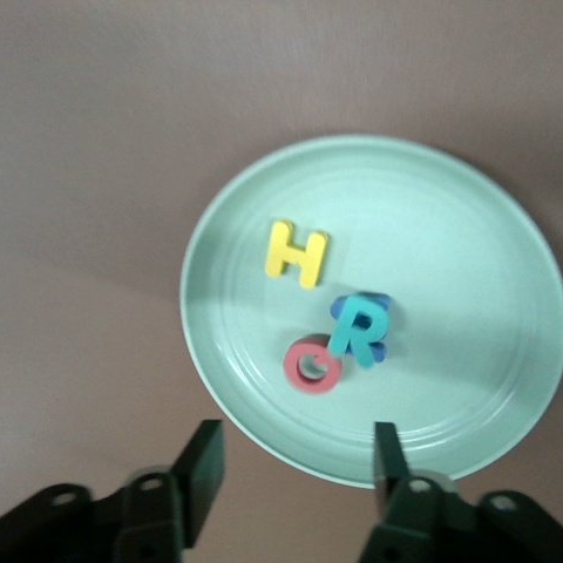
Query: Follow the gripper's pointing line: does it get within 50 millimetres of the mint green plate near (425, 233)? Reply YES or NO.
Result: NO
Query: From the fingertips, how far forward (along the gripper axis) is the mint green plate?
Result: roughly 71 millimetres
